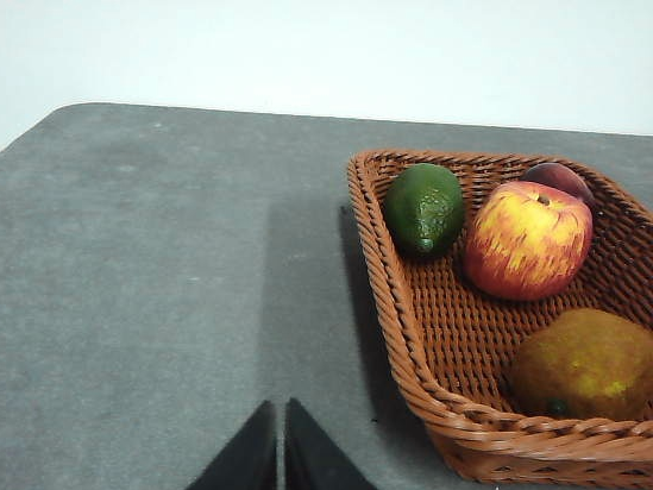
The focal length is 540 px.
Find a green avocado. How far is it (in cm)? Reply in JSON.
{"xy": [424, 208], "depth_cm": 35.8}
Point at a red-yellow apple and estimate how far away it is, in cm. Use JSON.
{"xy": [528, 238], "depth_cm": 31.1}
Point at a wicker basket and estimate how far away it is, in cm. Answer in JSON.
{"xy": [415, 345], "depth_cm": 22.9}
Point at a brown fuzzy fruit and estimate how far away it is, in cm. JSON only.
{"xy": [582, 363], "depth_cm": 24.0}
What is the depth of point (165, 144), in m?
0.586
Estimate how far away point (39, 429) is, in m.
0.254
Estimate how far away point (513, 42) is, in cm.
65.1
